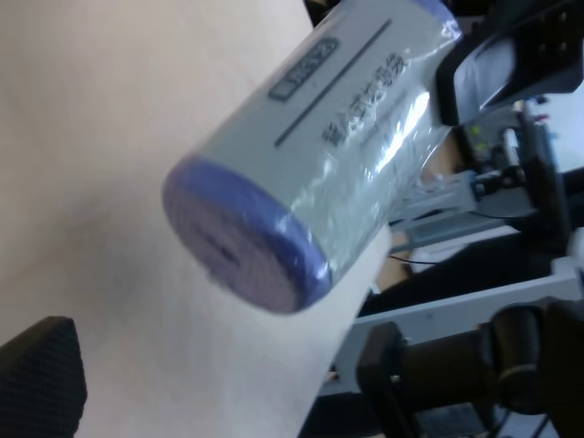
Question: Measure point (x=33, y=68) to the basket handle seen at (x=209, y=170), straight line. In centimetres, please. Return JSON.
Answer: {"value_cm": null}

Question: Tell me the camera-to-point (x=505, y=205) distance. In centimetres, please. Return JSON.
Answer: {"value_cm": 114.4}

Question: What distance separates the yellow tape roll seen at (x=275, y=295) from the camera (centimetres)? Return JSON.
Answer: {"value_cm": null}

